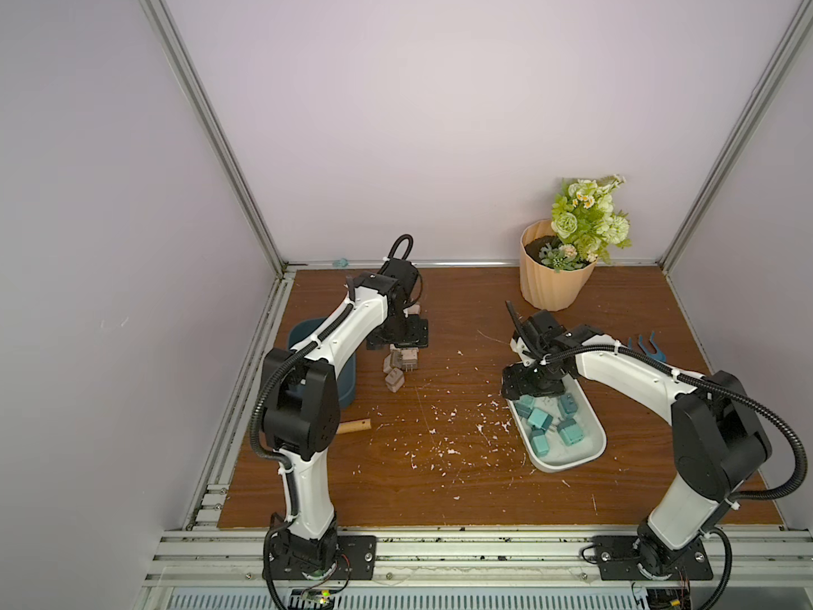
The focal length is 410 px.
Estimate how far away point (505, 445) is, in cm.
88.5
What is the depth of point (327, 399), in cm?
51.4
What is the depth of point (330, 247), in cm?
123.7
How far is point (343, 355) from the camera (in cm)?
57.5
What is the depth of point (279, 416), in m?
0.529
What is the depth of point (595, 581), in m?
0.726
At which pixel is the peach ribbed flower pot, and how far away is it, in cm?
(544, 287), 103.1 cm
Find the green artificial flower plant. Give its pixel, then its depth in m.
(585, 219), 0.944 m
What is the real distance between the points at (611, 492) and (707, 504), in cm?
33.5
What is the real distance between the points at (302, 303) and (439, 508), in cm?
67.0
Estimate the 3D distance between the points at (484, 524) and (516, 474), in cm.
11.8
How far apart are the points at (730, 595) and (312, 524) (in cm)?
71.3
